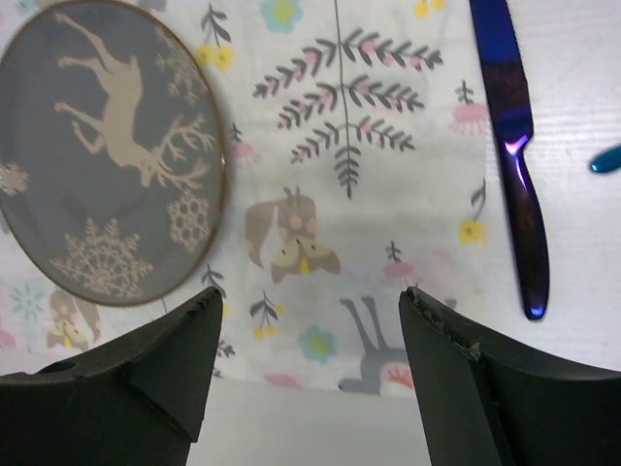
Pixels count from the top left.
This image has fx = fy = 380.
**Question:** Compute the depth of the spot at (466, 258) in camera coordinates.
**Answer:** 219 millimetres.

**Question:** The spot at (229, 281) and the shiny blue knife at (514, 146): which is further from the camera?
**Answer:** The spot at (229, 281).

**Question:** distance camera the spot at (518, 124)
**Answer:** 197 millimetres.

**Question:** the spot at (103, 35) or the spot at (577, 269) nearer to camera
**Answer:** The spot at (577, 269).

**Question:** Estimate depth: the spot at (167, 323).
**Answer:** 104 millimetres.

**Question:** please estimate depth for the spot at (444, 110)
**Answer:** 209 millimetres.

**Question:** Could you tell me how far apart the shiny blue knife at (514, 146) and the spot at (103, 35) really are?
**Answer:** 268 millimetres.

